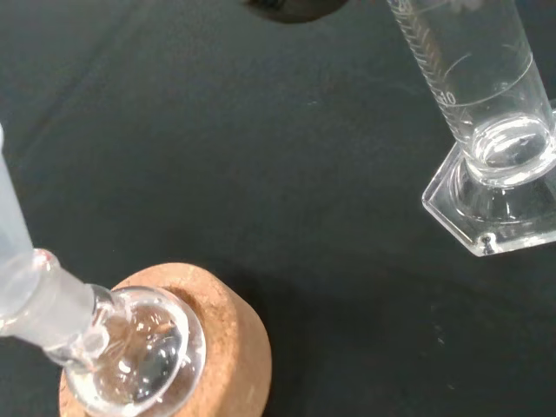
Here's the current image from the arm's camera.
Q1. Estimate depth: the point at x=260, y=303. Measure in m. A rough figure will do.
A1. The depth is 0.23 m.

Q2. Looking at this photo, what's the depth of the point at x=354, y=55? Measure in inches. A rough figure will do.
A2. I'd estimate 11 in.

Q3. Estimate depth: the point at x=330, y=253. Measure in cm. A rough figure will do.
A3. 23 cm, roughly.

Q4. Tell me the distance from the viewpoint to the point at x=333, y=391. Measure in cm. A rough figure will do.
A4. About 19 cm.

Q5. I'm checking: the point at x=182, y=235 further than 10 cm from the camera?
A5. Yes.

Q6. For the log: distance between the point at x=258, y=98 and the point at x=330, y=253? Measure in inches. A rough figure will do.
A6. Best guess: 5 in.

